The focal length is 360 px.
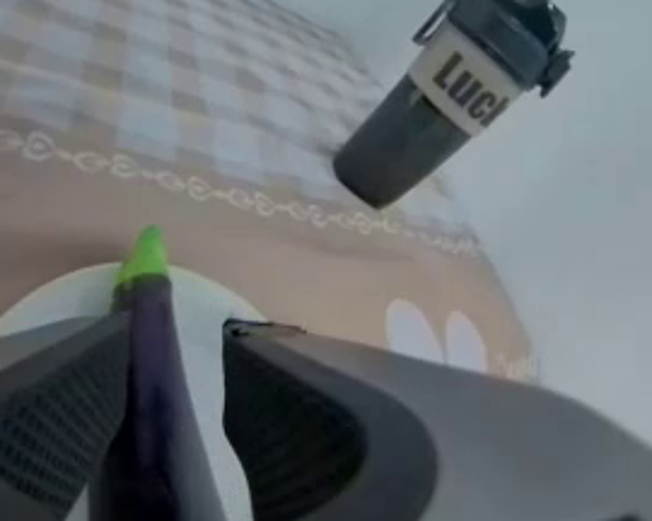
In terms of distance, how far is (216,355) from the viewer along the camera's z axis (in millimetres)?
172

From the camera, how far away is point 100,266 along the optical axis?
0.465 ft

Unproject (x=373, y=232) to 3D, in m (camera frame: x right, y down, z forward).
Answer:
(0.040, -0.023, 0.334)

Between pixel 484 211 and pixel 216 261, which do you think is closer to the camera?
pixel 216 261

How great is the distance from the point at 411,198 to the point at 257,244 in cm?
24.7

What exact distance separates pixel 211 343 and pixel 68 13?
30.4cm

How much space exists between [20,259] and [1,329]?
36 mm

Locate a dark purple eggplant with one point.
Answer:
(167, 473)

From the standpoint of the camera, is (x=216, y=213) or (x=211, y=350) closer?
(x=211, y=350)

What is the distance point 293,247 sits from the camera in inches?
10.07

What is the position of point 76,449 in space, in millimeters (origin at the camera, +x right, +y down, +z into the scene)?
(-56, 53, 78)

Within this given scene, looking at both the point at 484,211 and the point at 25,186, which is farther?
the point at 484,211

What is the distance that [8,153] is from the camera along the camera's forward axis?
133 millimetres

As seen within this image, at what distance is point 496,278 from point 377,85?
37.9cm

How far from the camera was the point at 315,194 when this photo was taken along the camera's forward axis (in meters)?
0.31

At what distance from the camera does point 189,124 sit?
0.806ft

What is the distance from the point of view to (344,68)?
1.891 feet

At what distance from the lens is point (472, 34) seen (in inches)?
9.33
